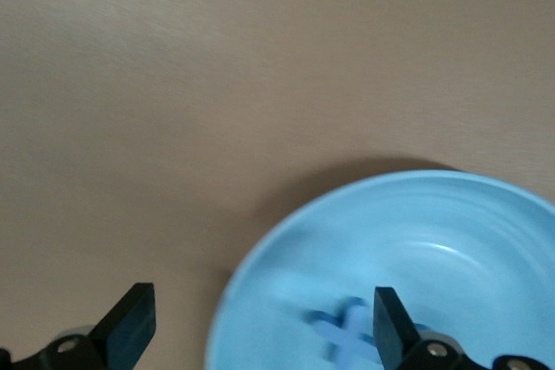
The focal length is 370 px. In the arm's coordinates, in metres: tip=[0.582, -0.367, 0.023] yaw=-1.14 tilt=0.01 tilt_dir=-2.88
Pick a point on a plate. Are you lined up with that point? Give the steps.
Plate: pixel (478, 245)
Going straight down, the gripper lands at: (267, 285)
Gap right in the picture ≈ 0.104 m
Gap up in the picture ≈ 0.017 m
Picture right, in the arm's axes = (cos(yaw), sin(yaw)) = (cos(-1.14), sin(-1.14)) = (0.418, -0.909)
Picture up, in the arm's axes = (-sin(yaw), cos(yaw)) = (0.909, 0.418)
Move = gap right × picture right + gap up × picture up = 0.104 × (0.418, -0.909) + 0.017 × (0.909, 0.418) = (0.059, -0.087) m
New position = tip + move = (0.582, -0.367) + (0.059, -0.087) = (0.641, -0.454) m
Length of the move = √(0.059² + (-0.087)²) = 0.105 m
Lined up (within 0.02 m)? 0.105 ≥ 0.02, so no
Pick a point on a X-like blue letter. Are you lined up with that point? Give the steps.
X-like blue letter: pixel (348, 332)
Going straight down, the gripper lands at: (267, 285)
Gap right in the picture ≈ 0.040 m
Gap up in the picture ≈ -0.026 m
Picture right, in the arm's axes = (cos(yaw), sin(yaw)) = (cos(-1.14), sin(-1.14)) = (0.418, -0.909)
Picture up, in the arm's axes = (-sin(yaw), cos(yaw)) = (0.909, 0.418)
Move = gap right × picture right + gap up × picture up = 0.040 × (0.418, -0.909) + (-0.026) × (0.909, 0.418) = (-0.007, -0.047) m
New position = tip + move = (0.582, -0.367) + (-0.007, -0.047) = (0.575, -0.414) m
Length of the move = √((-0.007)² + (-0.047)²) = 0.048 m
Lined up (within 0.02 m)? 0.048 ≥ 0.02, so no
